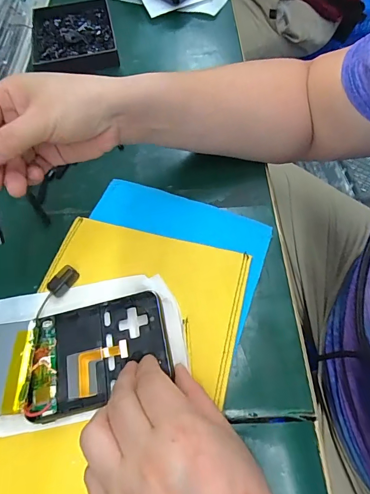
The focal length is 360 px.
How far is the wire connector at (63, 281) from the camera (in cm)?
30.7
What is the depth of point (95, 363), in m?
0.266
